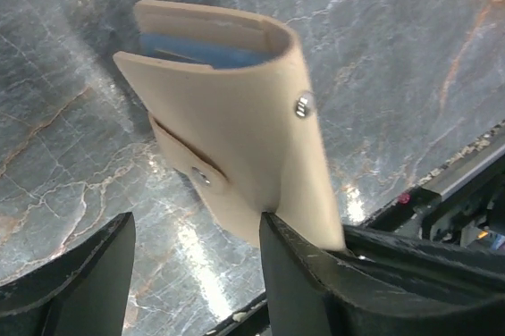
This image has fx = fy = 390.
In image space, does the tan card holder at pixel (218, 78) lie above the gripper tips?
Yes.
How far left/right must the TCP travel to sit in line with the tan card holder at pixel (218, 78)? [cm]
It's 0.7 cm to the right.
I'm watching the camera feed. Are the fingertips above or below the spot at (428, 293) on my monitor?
In the photo, the fingertips are above the spot at (428, 293).
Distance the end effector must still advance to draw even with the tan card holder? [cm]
That'd be 0.6 cm.
